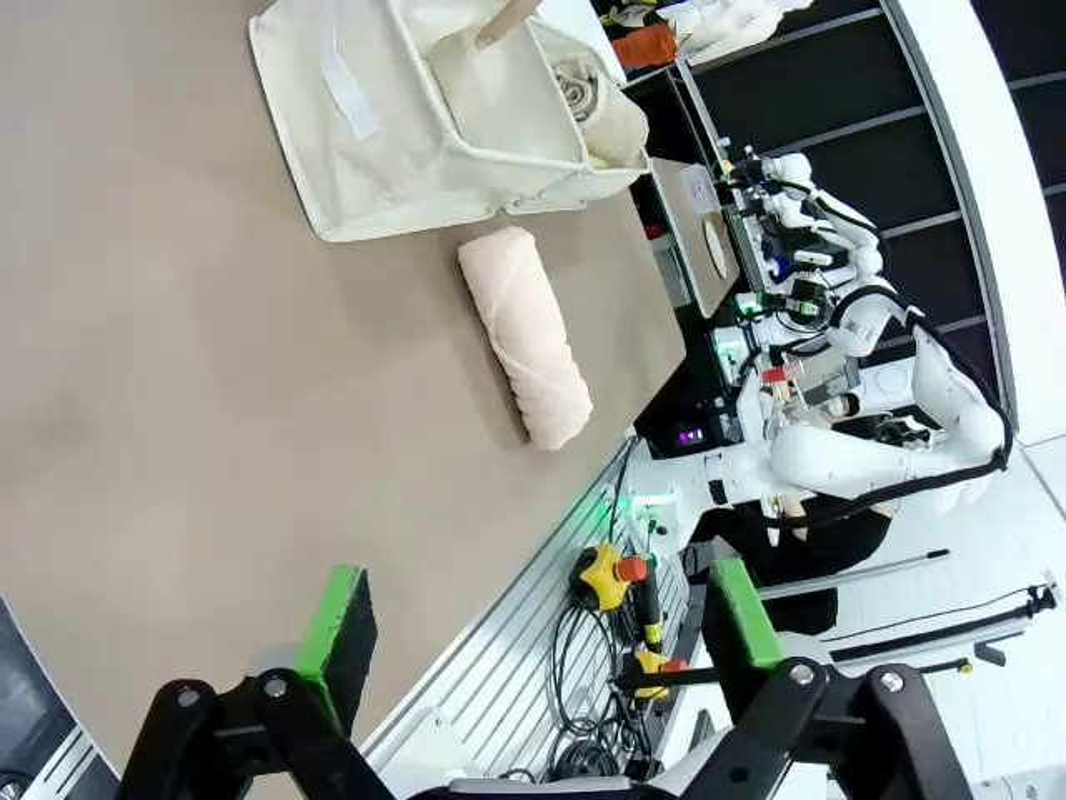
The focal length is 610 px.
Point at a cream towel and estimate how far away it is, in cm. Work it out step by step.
Location: (525, 339)
Edges: (489, 233), (569, 440)
Size in pixels = √((569 − 489)² + (440 − 233)²) = 222 px
True size ≈ 20.9 cm
Distance from the camera = focal length × true size ÷ size in pixels = 610 × 20.9 ÷ 222 = 57.4 cm
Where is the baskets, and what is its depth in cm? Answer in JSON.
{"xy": [385, 117], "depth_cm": 36.7}
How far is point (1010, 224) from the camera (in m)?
2.825
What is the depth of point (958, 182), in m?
3.027
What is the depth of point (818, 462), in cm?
92.0
